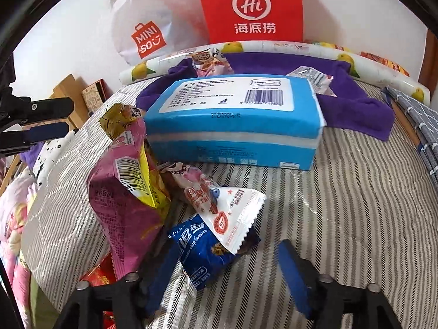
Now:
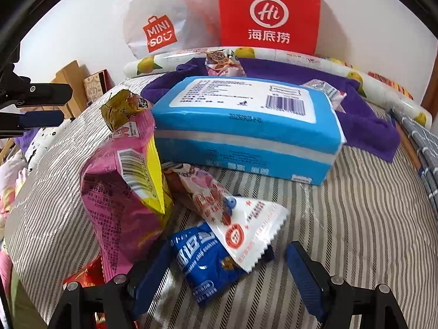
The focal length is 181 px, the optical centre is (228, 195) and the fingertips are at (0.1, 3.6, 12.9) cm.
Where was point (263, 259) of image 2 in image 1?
[251, 242]
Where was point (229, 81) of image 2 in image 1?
[213, 80]
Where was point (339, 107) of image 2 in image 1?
[328, 91]
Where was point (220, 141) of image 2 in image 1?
[207, 139]
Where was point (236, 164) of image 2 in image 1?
[226, 158]
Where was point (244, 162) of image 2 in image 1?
[232, 155]
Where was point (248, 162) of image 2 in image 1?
[236, 154]
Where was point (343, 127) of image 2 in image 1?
[328, 111]
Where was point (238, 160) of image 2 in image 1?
[227, 154]
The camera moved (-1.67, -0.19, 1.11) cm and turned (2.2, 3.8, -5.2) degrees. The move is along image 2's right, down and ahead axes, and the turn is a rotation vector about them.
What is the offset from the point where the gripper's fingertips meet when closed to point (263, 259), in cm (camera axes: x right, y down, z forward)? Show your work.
Same point in image 1: (251, 242)
Lens distortion: small
Corrected for the turn = (251, 242) rotated by (-2.2, -3.8, 5.2) degrees = (234, 251)
Disparity in x = 234 - 263 = -29 px
Pixels from centre = 234 - 228 = 6 px
Depth = (focal length * move right - pixels from centre * move ahead) / disparity = (181 * (-1.67) - 6 * 1.11) / (-29) = (-302.27 - 6.66) / (-29) = -308.93 / (-29) = 10.7 cm
Right of the camera ≈ 2.2 cm
Down from the camera ≈ 4.0 cm
Offset = (right, down, depth) - fingertips = (2.2, 4.0, 10.7) - (0.1, 3.6, 12.9) = (2.1, 0.4, -2.2) cm
Between the fingers? maybe
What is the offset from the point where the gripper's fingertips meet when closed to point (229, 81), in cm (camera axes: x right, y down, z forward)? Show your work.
Same point in image 1: (213, 80)
Lens distortion: noticeable, but triangulation still works here
Corrected for the turn = (213, 80) rotated by (-2.2, -3.8, 5.2) degrees = (211, 88)
Disparity in x = 211 - 229 = -18 px
Pixels from centre = 211 - 228 = -17 px
Depth = (focal length * move right - pixels from centre * move ahead) / disparity = (181 * (-1.67) - (-17) * 1.11) / (-18) = (-302.27 - (-18.87)) / (-18) = -283.4 / (-18) = 15.7 cm
Right of the camera ≈ 0.1 cm
Down from the camera ≈ -11.5 cm
Offset = (right, down, depth) - fingertips = (0.1, -11.5, 15.7) - (0.1, 3.6, 12.9) = (0.0, -15.1, 2.8) cm
Between the fingers? no
